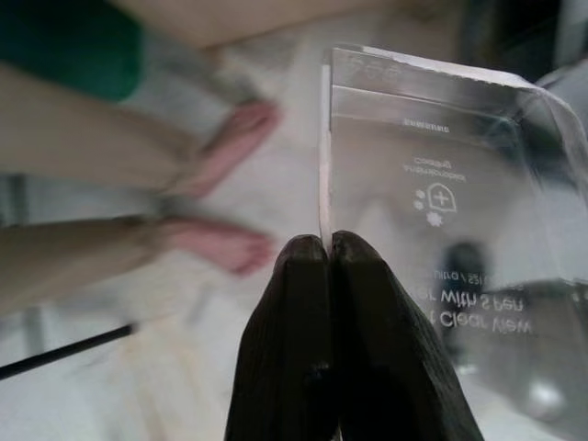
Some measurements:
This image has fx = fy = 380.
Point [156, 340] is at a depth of 80 cm.
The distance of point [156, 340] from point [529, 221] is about 81 cm.
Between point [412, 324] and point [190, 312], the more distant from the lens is point [190, 312].
